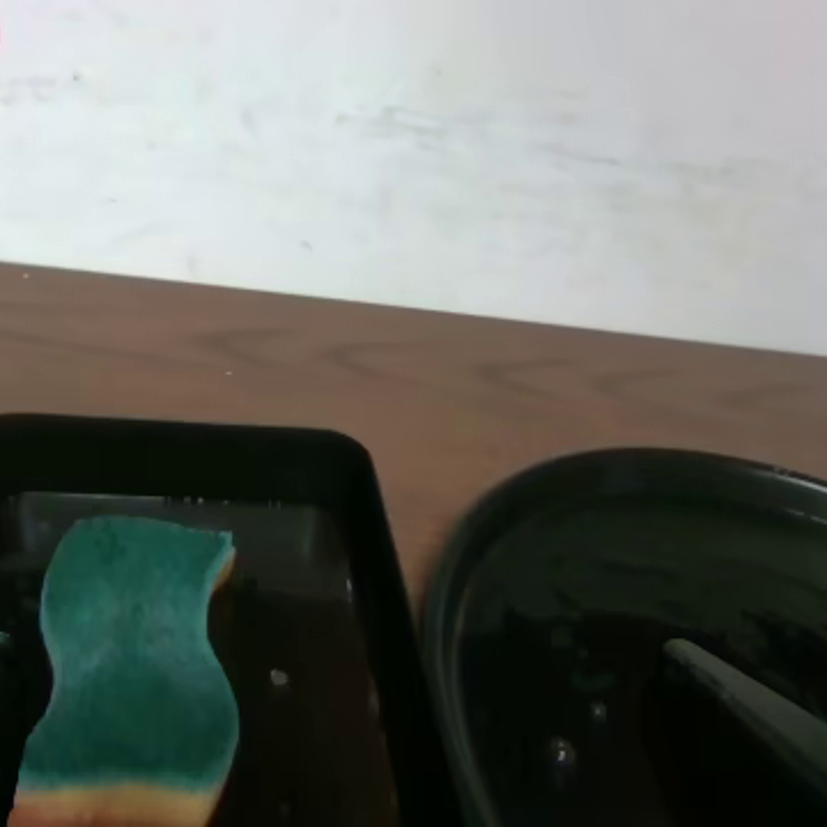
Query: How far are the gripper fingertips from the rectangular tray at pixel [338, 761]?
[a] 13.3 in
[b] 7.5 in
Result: b
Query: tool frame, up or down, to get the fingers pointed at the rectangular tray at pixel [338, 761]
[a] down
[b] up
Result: a
